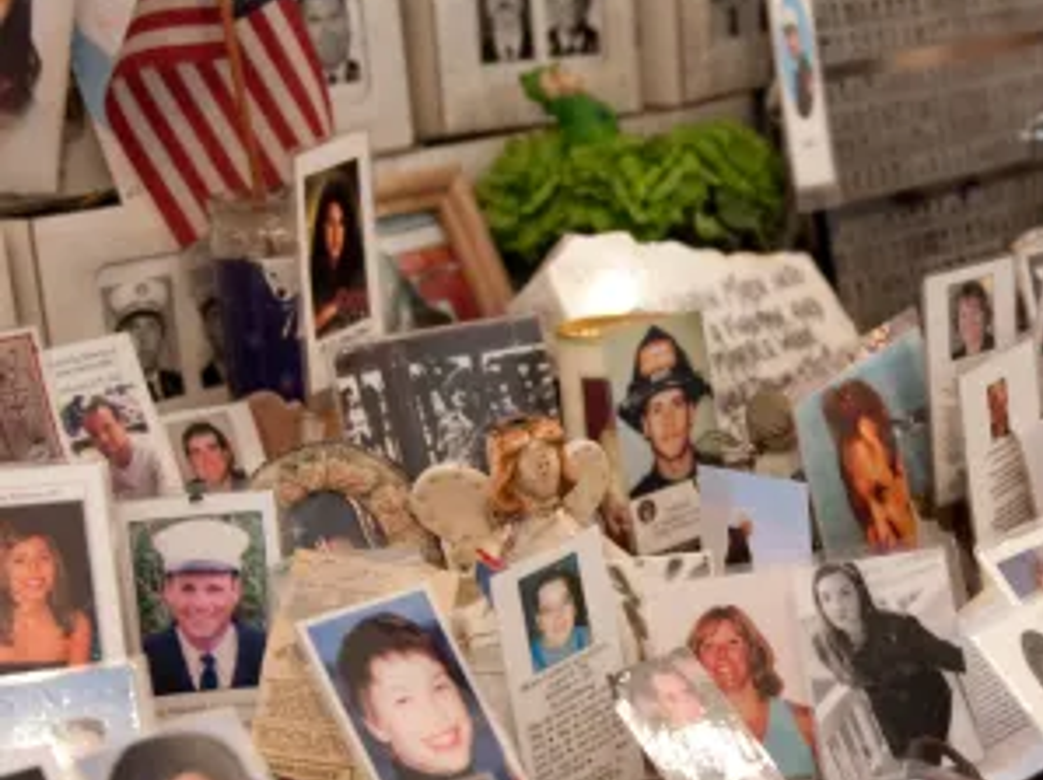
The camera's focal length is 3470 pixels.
The angel figurine seen at column 512, row 494 is how far from the camera, in cm?
144 cm.
I need to know: is pixel column 313, row 236 over 300 cm from the camera? Reply YES or NO.
NO
please estimate depth for pixel column 474, row 141
Answer in cm.
Pixel column 474, row 141 sits about 178 cm away.
Pixel column 313, row 236 is how far from the angel figurine seen at column 512, row 494, in cm?
The distance is about 20 cm.
Let me know the depth of pixel column 449, row 159. Answer in cm.
176 cm, roughly.
Find the depth of pixel column 677, row 190. Answer in cm.
That's 178 cm.
Taking depth into account, what's the distance between pixel column 677, row 190 and pixel column 449, row 159, in cm?
Approximately 12 cm.
